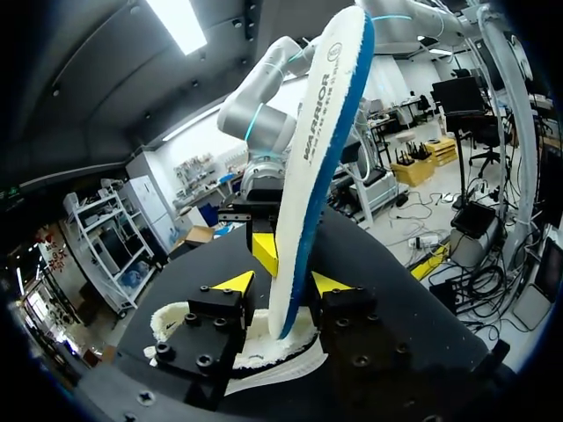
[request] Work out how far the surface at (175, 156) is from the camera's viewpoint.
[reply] 4227 millimetres.
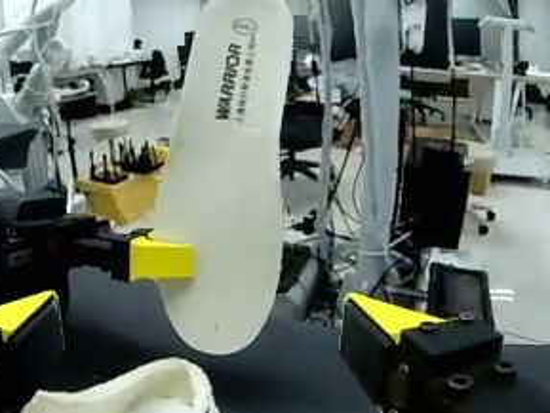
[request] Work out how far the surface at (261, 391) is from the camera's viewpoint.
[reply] 292 millimetres.
